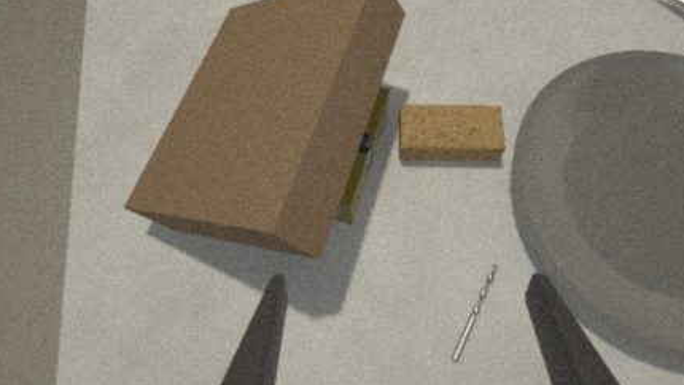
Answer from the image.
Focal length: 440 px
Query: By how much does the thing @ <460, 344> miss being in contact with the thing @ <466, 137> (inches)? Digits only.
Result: 2.2
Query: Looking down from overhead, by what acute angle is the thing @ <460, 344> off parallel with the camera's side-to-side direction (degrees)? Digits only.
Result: 60
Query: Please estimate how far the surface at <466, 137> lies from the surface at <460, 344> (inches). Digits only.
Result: 3.9
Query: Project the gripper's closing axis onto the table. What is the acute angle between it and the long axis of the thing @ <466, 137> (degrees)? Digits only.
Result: 1
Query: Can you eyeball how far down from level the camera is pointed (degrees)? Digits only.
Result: 71
